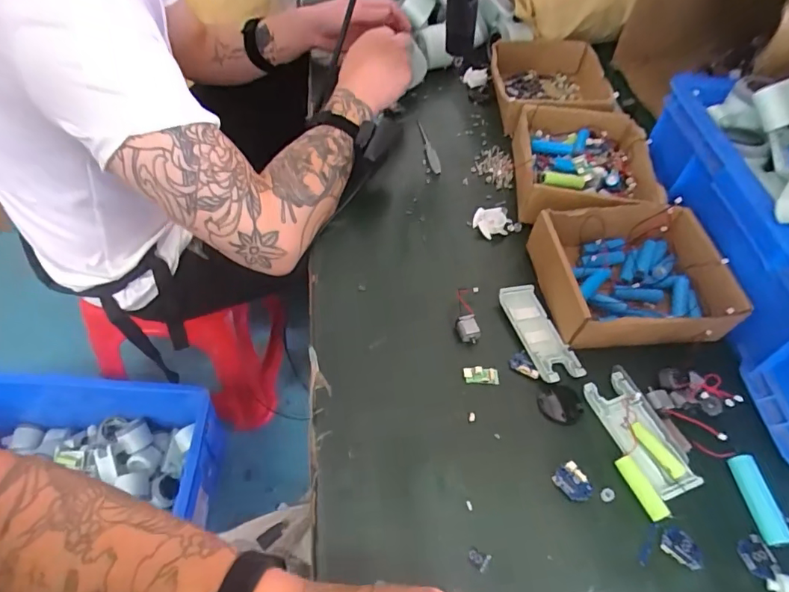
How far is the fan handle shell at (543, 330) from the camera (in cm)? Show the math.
Edge pixels: (502, 288), (560, 380)
Actual size ≈ 10.4 cm
Apparent size = √((560 - 502)² + (380 - 288)²) = 109 px
Focal length ≈ 520 px
Distance from the camera = focal length · actual size / apparent size = 520 · 10.4 / 109 = 49.6 cm
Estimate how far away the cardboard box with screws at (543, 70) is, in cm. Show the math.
Edge pixels: (495, 95), (615, 95)
Actual size ≈ 16.8 cm
Apparent size = 615 - 495 = 120 px
Distance from the camera = focal length · actual size / apparent size = 520 · 16.8 / 120 = 72.8 cm
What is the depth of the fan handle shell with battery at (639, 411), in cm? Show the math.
Edge pixels: (592, 382), (677, 496)
Actual size ≈ 11.8 cm
Apparent size = √((677 - 592)² + (496 - 382)²) = 142 px
Distance from the camera = focal length · actual size / apparent size = 520 · 11.8 / 142 = 43.2 cm
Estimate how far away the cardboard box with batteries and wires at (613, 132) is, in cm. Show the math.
Edge pixels: (515, 193), (665, 193)
Actual size ≈ 17.6 cm
Apparent size = 665 - 515 = 150 px
Distance from the camera = focal length · actual size / apparent size = 520 · 17.6 / 150 = 61.0 cm
